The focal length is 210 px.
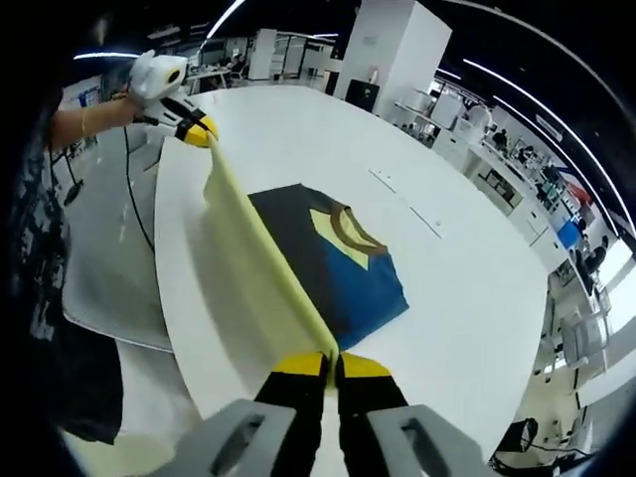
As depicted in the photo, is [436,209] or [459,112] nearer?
[436,209]

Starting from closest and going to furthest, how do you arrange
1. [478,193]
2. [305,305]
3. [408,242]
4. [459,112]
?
[305,305], [408,242], [478,193], [459,112]

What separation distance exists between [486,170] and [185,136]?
4.801m

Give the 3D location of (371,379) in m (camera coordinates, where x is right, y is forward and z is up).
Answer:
(0.019, 0.081, -0.056)

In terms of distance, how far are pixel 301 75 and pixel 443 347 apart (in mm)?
6352

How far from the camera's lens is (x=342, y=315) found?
0.277 metres

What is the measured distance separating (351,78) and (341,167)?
285.4cm

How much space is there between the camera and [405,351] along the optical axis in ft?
0.906

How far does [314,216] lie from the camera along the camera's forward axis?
0.383 meters

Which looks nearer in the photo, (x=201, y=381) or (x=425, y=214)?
(x=201, y=381)

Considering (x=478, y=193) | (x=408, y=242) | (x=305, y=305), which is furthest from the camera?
(x=478, y=193)

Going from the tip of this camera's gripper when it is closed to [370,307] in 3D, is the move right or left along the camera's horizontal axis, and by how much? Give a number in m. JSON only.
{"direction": "right", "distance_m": 0.051}

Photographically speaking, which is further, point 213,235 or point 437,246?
point 437,246

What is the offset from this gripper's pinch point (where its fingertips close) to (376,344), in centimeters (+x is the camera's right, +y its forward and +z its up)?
(5.8, 14.8, -7.3)

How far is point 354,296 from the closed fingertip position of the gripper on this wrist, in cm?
17.6

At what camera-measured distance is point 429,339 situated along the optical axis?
29.5 centimetres

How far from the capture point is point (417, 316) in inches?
12.54

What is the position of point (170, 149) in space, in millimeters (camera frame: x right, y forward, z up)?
(-526, 487, 350)

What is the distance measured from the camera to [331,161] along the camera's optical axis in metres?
0.555

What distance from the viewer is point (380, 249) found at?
37.7cm

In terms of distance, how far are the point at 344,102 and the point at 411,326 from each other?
1404 mm

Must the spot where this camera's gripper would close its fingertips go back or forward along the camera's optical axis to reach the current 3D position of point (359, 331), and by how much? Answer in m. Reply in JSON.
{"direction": "forward", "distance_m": 0.141}

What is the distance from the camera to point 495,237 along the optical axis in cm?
53.9

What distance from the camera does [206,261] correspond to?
291 millimetres

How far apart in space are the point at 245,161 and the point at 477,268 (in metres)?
0.651

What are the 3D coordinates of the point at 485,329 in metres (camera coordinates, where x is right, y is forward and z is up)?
(0.326, 0.324, -0.156)
